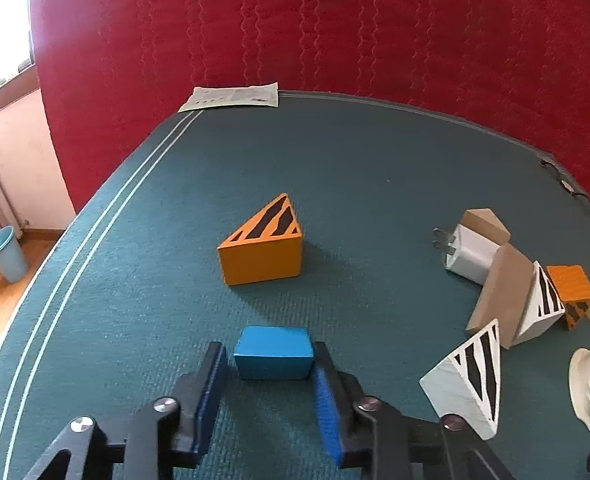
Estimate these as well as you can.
[request] the paper sheet at pixel (230,96) further from lens than the white charger plug at pixel (466,250)
[reply] Yes
[request] Give me the depth of the teal table at pixel (361,170).
[reply] About 25.3 cm
[request] Does the gap between the lens and the orange striped wedge at pixel (263,243) exceed 30 cm?
[reply] No
[request] Say which is nearer to the lens: point (252,226) or the small blue block at pixel (273,352).
[reply] The small blue block at pixel (273,352)
[request] In terms of distance to the camera, which is greater: point (76,107) or point (425,186)?
[reply] Point (76,107)
[request] Find which of point (430,264) and point (111,435) lies farther from the camera.
[reply] Point (430,264)
